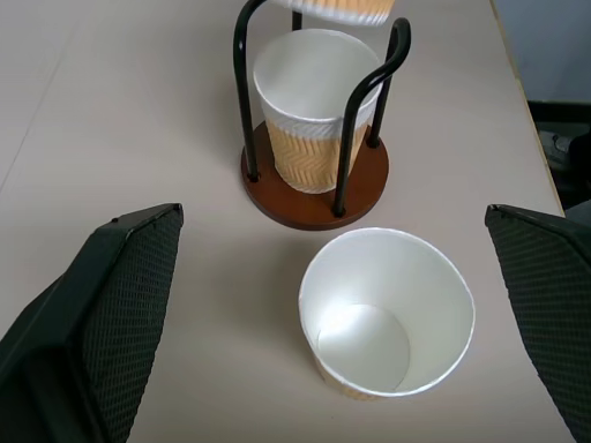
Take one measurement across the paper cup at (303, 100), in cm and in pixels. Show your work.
Real span ≈ 9.3 cm
Edges: (277, 171), (329, 31)
Apparent span = √((329 − 277)² + (171 − 31)²) = 149 px
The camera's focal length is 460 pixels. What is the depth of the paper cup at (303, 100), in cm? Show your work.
Distance from the camera = focal length × real span ÷ apparent span = 460 × 9.3 ÷ 149 = 28.7 cm
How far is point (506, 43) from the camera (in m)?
0.388
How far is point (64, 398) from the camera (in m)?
0.061
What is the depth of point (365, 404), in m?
0.245
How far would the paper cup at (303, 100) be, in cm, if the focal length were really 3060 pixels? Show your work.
Distance from the camera = focal length × real span ÷ apparent span = 3060 × 9.3 ÷ 149 = 191.0 cm
